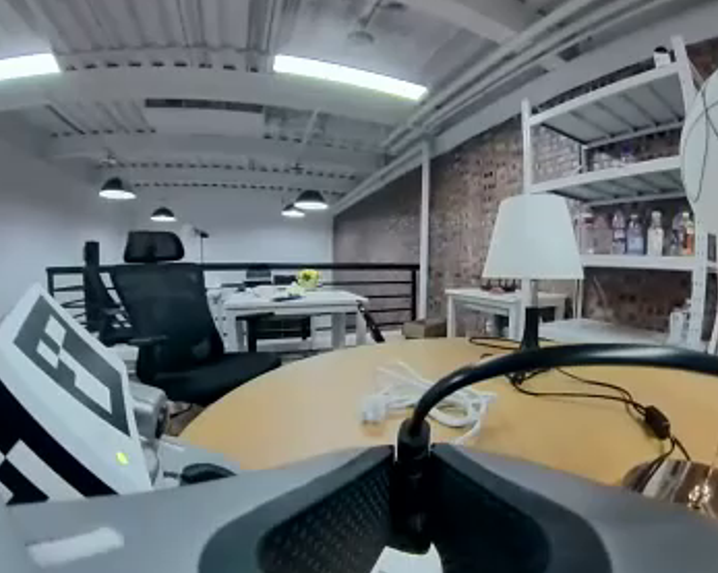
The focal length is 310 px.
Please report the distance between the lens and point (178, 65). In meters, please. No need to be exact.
Roughly 2.41 m.

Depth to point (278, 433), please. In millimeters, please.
376 mm, roughly.

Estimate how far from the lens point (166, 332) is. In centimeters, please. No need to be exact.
135 cm, roughly.

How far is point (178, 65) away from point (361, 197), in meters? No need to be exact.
About 3.32 m.

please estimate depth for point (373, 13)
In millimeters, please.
I'd say 1826 mm.

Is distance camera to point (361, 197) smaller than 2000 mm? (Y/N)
N

